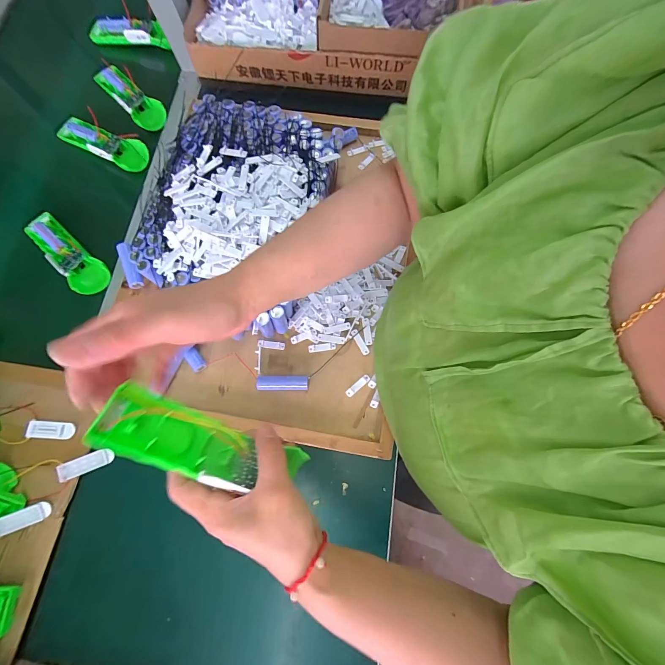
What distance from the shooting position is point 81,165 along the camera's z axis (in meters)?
0.850

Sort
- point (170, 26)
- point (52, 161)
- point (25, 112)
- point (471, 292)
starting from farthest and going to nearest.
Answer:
point (52, 161) > point (25, 112) > point (170, 26) > point (471, 292)

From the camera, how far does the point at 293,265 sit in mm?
250

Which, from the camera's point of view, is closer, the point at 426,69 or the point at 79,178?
the point at 426,69

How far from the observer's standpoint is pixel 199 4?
0.530 m

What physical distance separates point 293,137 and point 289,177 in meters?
0.090

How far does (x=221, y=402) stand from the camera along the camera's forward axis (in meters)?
0.397

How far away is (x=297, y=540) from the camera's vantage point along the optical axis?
0.217m

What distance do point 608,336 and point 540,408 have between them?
57mm

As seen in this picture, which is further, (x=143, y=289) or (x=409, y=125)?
(x=143, y=289)

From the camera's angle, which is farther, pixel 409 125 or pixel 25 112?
pixel 25 112

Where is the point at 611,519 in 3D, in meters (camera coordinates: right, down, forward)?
(0.131, 0.088, 0.145)

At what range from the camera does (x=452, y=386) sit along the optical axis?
0.823 feet

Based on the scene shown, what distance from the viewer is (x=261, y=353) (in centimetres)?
42.0

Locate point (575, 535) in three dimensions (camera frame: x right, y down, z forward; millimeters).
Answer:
(119, 99, 150)

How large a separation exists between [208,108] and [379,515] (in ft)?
1.978

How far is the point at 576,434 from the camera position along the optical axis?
0.536 feet

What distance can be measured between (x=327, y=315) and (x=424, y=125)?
0.793 feet

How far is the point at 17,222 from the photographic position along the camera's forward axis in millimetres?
820

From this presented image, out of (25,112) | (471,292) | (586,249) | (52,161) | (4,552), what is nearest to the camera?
(586,249)

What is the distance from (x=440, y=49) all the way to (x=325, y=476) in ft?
1.424

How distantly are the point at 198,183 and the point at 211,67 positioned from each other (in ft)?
0.879

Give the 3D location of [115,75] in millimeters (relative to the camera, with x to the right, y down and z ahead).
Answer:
(-384, -454, 542)
